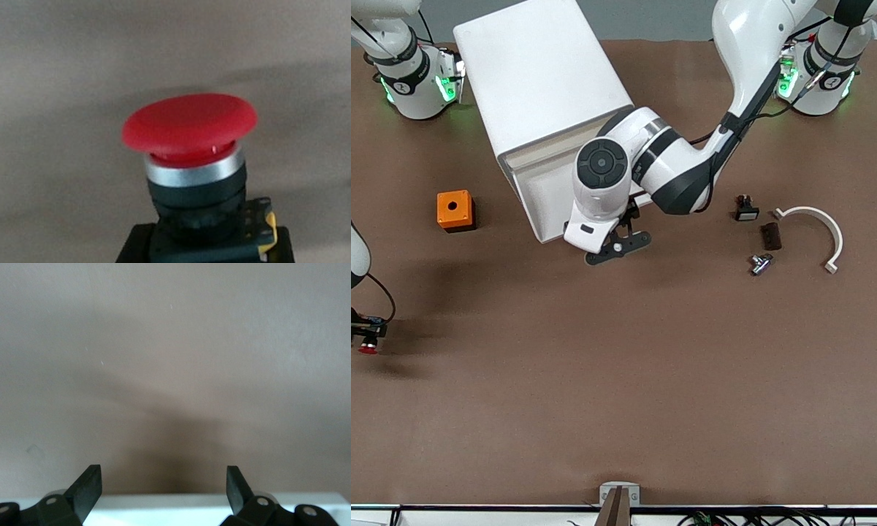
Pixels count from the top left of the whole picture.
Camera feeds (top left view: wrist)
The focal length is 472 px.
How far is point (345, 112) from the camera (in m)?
0.174
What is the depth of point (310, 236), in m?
0.187
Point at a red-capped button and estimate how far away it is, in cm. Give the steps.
Location: (190, 123)
Edge pixels: (121, 130), (252, 130)
Span in pixels = 252 - 121 = 131 px
True span ≈ 3.7 cm
Depth = focal length × true span / span in pixels = 472 × 3.7 / 131 = 13.3 cm
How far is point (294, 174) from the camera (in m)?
0.180
